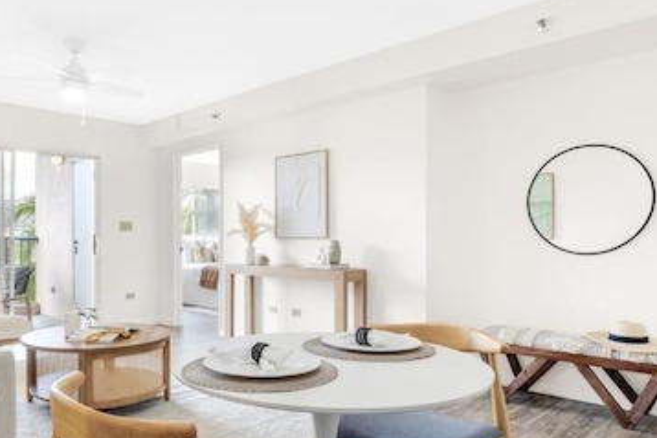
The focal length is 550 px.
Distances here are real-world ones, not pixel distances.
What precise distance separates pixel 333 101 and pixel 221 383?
12.7ft

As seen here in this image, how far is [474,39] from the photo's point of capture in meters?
3.90

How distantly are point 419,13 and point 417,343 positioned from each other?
2601mm

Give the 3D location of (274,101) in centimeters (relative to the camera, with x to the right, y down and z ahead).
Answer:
(-52, -108, 514)

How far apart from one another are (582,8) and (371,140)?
174cm

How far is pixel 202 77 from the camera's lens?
4.79 m

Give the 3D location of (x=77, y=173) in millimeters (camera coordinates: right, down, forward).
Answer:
(-3162, -584, 6574)

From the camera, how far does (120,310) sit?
20.4 ft

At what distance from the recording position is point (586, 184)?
4.00m

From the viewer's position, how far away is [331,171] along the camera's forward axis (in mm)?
5018

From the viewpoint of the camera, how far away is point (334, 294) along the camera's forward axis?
15.5 ft

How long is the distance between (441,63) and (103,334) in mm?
2915

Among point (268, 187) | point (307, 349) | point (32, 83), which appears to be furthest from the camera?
point (268, 187)

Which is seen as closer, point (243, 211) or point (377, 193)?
point (377, 193)

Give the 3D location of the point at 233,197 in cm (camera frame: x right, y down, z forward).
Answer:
(-103, -23, 582)

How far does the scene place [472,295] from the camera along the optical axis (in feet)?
14.7

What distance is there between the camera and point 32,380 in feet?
10.8

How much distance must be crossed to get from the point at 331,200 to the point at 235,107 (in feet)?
4.67

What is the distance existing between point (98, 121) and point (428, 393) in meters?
5.87

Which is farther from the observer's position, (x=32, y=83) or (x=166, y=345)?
(x=32, y=83)

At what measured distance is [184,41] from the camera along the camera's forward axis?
154 inches

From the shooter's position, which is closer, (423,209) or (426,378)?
(426,378)

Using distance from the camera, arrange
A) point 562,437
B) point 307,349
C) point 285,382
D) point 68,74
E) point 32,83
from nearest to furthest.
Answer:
point 285,382, point 307,349, point 562,437, point 68,74, point 32,83
